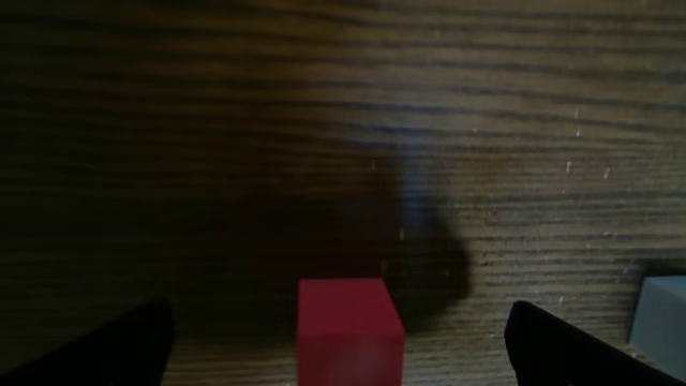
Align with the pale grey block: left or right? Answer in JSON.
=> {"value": "right"}
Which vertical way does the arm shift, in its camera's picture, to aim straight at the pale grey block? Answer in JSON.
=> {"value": "down"}
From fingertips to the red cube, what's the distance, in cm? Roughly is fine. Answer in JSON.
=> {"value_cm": 2}
